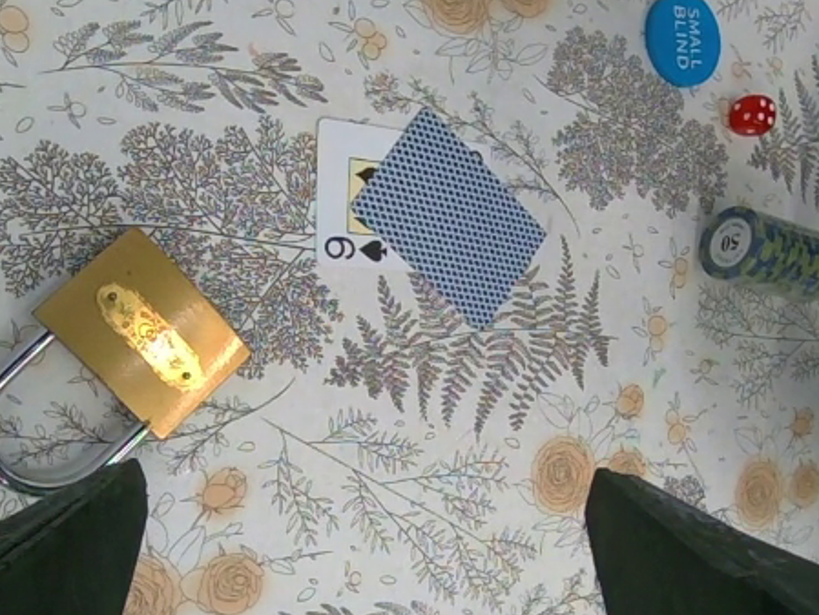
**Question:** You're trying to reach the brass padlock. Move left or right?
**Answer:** left

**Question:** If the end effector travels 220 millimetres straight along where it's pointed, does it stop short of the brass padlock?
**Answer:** no

